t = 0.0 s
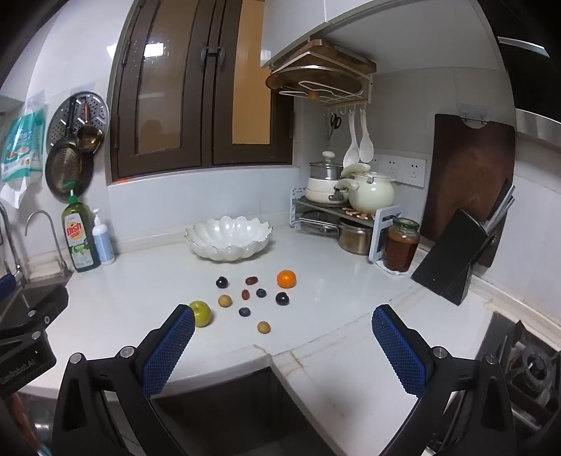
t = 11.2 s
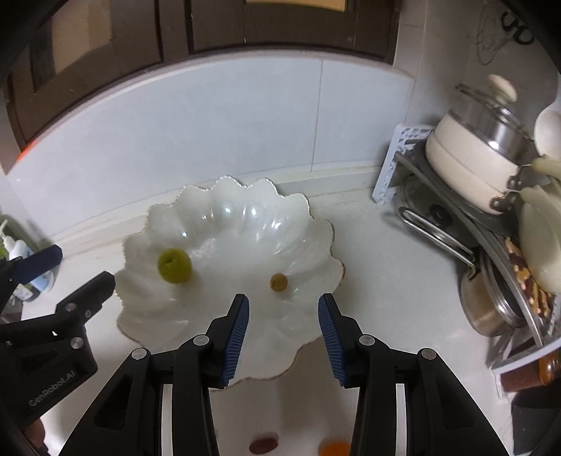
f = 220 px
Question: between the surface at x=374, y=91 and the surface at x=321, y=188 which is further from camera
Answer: the surface at x=321, y=188

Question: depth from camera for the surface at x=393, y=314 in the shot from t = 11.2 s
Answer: 26.3 cm

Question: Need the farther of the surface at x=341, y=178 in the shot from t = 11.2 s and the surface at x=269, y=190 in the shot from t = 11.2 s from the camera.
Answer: the surface at x=341, y=178 in the shot from t = 11.2 s

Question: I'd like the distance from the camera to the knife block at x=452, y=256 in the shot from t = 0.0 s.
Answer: 41.1 cm

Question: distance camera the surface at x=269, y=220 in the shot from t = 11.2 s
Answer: 31.8 cm

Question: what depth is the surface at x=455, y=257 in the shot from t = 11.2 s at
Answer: 32.2 cm

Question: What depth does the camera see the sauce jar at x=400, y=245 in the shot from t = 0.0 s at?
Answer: 53.9 cm

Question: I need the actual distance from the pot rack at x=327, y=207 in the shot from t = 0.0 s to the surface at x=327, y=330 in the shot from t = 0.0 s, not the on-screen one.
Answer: 46.0 cm

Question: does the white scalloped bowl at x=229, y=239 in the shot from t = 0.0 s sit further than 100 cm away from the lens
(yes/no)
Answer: no

